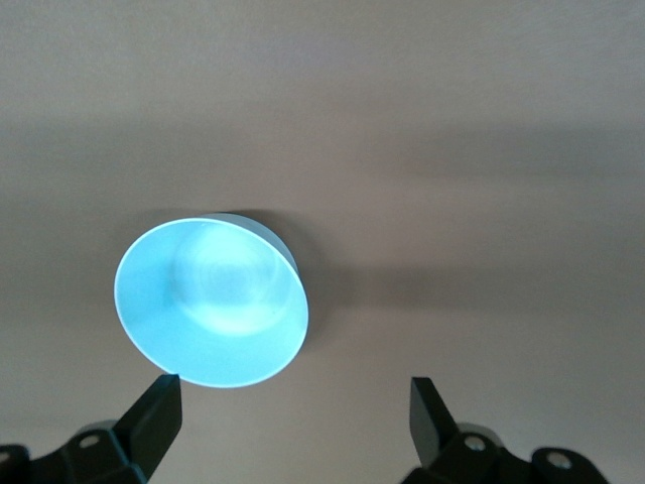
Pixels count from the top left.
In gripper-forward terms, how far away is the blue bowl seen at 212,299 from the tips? 12 centimetres
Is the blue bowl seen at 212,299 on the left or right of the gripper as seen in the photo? Left
